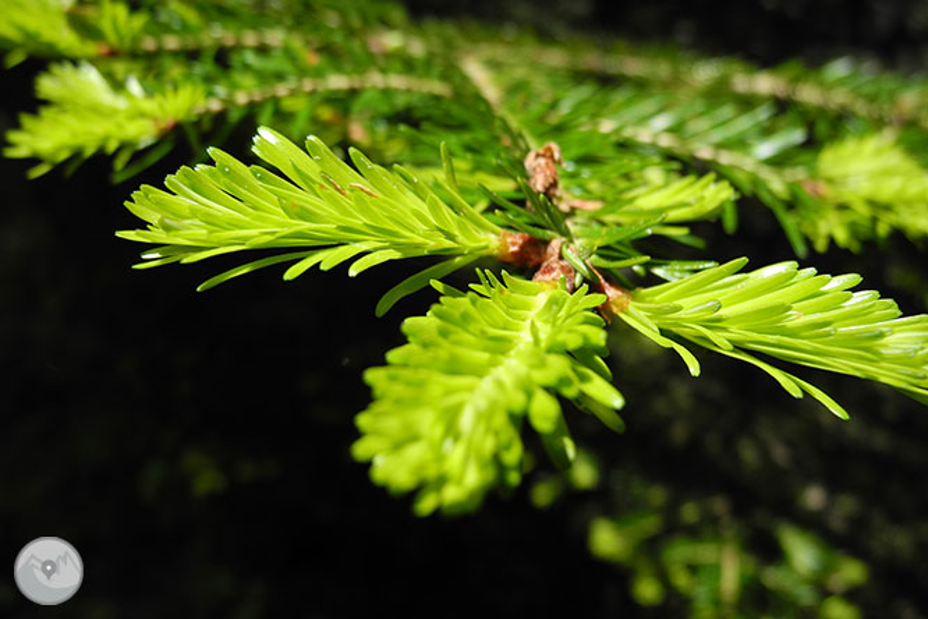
the depth at the small brown knot at (544, 169)? Answer in cm.
=> 9.3 centimeters
Please determine how far apart the small brown knot at (544, 169) and the spruce sprig at (304, 212) are. Answer in cm.
=> 3.7 centimeters
Please estimate the real-world length of the spruce sprig at (304, 212), taking its longest visible dimension. Answer in cm.
=> 4.1 centimeters
